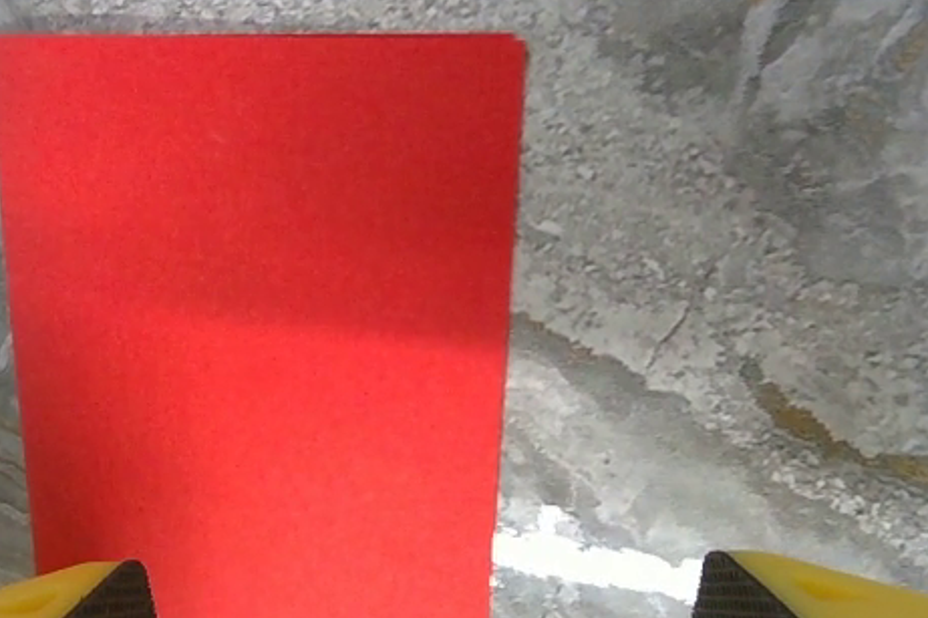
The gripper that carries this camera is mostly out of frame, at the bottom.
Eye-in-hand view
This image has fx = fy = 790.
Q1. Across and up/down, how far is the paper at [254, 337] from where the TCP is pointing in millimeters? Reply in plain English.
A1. It needs 28 mm left and 9 mm up.

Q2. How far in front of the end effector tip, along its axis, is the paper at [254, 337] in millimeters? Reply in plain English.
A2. Something like 48 mm.

